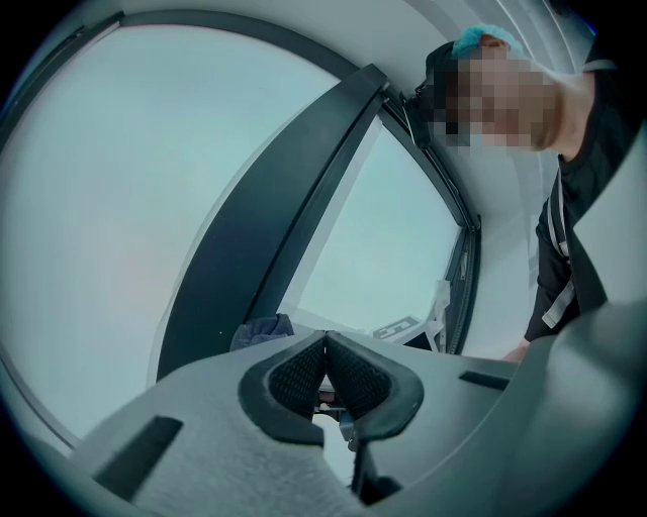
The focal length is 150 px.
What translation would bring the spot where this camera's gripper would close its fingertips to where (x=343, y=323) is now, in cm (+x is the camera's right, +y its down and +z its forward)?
(5.8, 16.8, 36.5)

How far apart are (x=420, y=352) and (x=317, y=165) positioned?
24.2cm

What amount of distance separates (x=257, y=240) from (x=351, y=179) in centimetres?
37.2

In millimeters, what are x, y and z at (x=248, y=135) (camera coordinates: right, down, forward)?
(-171, -277, 274)

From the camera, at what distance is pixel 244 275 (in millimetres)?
160

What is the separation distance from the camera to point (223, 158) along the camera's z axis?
0.869 feet

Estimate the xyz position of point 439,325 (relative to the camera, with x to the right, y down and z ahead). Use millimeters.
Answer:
(563, 336, 598)

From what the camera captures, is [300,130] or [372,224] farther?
[372,224]

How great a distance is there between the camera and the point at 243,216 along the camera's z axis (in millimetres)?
158

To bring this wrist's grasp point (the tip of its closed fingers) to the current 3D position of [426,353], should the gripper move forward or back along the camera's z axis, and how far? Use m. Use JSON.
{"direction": "back", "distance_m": 0.046}

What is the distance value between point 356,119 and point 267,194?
274 millimetres

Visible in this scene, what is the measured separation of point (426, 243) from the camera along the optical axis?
584 millimetres

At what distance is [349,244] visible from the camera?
1.476ft

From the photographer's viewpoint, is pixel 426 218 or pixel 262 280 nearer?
pixel 262 280

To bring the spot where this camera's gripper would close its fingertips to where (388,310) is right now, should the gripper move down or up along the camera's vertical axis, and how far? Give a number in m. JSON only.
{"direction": "down", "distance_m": 0.156}

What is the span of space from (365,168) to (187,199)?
0.492m

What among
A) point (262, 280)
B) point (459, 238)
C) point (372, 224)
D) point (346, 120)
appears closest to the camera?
point (262, 280)

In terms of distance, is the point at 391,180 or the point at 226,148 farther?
the point at 391,180

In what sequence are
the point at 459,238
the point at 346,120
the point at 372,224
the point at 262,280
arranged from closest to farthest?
1. the point at 262,280
2. the point at 346,120
3. the point at 372,224
4. the point at 459,238

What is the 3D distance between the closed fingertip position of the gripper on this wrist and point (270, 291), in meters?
0.107

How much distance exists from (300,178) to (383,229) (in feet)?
1.247

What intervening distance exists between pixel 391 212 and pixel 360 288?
0.934 ft

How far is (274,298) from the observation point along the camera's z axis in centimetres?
18.8

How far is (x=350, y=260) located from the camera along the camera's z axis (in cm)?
45.7

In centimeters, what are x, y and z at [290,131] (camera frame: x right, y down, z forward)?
(-4.7, -18.0, 18.1)

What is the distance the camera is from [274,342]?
8.5cm

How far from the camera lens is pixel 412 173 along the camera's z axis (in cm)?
51.4
